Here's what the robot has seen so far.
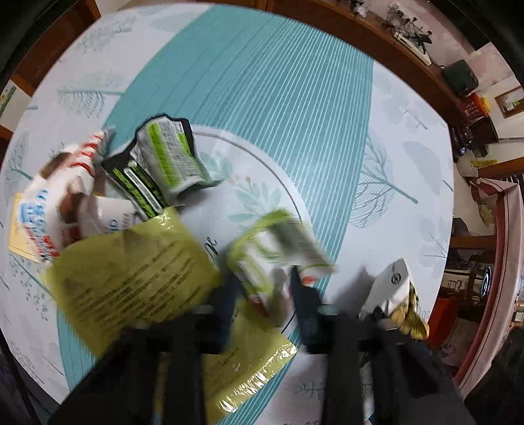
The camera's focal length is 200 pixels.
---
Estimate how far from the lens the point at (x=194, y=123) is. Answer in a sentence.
I'd say 0.123 m.
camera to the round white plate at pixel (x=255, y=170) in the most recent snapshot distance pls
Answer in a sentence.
That's 0.128 m.
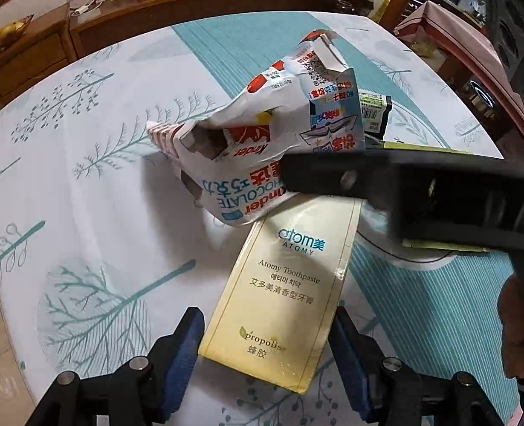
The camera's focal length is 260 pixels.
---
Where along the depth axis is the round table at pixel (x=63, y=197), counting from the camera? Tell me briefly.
0.151 m or so.
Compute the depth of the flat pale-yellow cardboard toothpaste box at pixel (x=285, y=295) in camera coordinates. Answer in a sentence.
It's roughly 0.101 m from the lens.
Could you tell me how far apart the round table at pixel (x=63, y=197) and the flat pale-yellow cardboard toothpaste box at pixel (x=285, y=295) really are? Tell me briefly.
Best guess: 0.169 m.
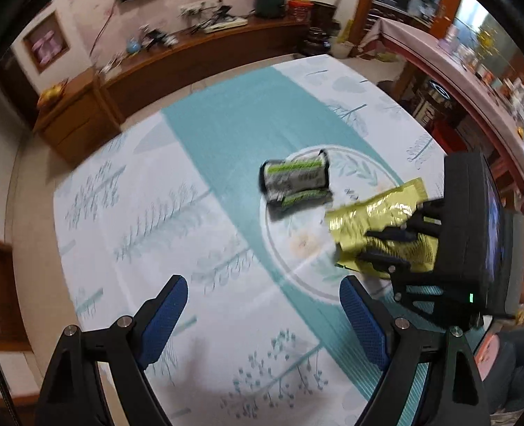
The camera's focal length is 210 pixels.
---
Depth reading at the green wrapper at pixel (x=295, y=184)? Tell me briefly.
Somewhere near 0.225 m.
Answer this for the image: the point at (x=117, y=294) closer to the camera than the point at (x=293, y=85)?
Yes.
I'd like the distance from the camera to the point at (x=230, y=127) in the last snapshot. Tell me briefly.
Close to 0.279 m.
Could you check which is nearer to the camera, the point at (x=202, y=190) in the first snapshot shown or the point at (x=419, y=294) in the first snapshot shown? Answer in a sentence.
The point at (x=202, y=190) in the first snapshot shown is closest.
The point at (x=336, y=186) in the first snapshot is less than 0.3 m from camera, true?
Yes.
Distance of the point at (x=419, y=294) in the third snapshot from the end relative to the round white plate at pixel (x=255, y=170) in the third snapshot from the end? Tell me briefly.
Roughly 0.196 m in a straight line.
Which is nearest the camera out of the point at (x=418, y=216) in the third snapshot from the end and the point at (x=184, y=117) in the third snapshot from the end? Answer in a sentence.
I'd say the point at (x=184, y=117) in the third snapshot from the end.
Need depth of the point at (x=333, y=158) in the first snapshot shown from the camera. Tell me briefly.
0.138 m, roughly.
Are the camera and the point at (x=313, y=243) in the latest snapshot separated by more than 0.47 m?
No.
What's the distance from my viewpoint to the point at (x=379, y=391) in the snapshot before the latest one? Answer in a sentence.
It's about 0.059 m away.
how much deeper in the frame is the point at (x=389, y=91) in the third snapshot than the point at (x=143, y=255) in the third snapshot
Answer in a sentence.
The point at (x=389, y=91) in the third snapshot is 0.811 m farther back.
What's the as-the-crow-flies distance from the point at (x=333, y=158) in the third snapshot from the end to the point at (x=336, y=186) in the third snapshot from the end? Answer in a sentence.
It's about 0.021 m.
